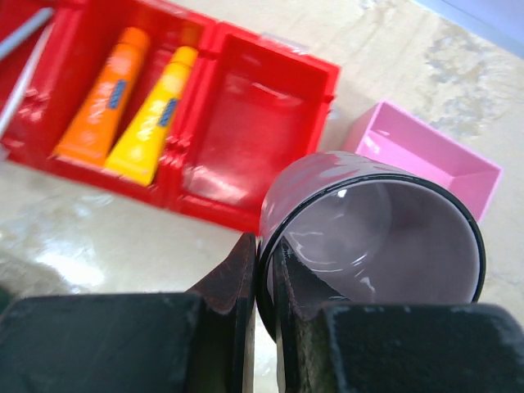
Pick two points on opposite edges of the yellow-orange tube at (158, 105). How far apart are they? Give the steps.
Physical size ≈ 15.0 cm
Edge pixels: (126, 177), (186, 46)
Size in pixels = √((186 - 126)² + (177 - 46)²) = 144 px
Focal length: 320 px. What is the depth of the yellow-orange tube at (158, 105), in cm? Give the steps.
Depth = focal length × physical size / size in pixels = 320 × 15.0 / 144 = 33.3 cm
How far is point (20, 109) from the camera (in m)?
0.26
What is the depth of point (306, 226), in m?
0.20
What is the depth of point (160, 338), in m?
0.03
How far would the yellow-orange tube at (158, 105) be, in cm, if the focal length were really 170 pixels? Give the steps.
Depth = focal length × physical size / size in pixels = 170 × 15.0 / 144 = 17.7 cm
